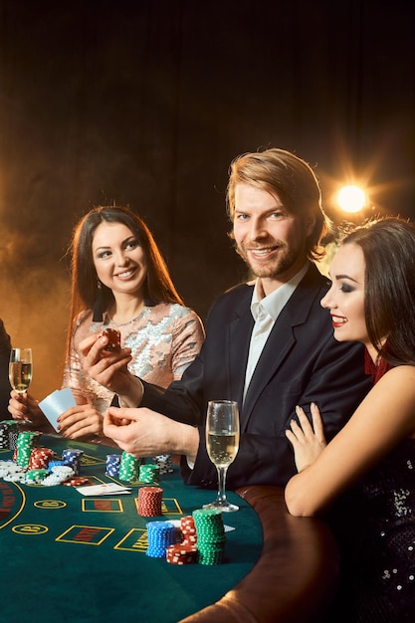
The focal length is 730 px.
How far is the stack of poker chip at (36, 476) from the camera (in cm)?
196.7
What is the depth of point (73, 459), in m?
2.076
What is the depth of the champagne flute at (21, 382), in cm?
275.4
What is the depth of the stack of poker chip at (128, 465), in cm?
202.3
